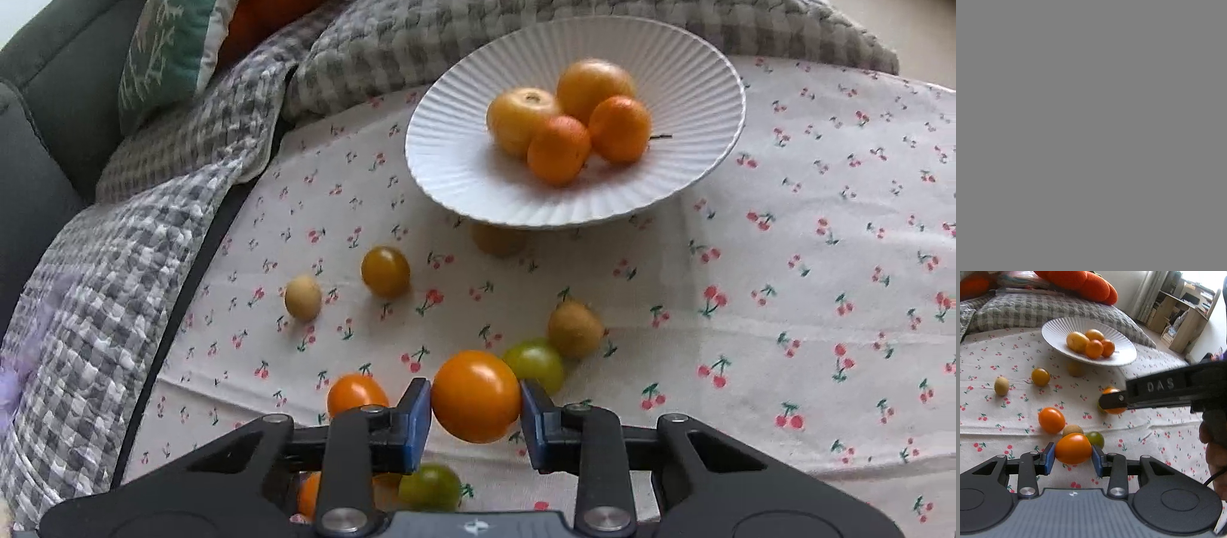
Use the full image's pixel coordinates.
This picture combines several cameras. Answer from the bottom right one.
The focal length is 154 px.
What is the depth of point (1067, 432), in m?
0.182
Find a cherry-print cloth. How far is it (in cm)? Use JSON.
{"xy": [975, 414], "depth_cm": 18.6}
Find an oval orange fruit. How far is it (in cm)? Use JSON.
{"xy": [1073, 450], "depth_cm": 13.5}
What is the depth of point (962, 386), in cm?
20.9
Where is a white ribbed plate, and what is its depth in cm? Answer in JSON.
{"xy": [1057, 324], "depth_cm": 32.0}
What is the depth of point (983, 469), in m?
0.074
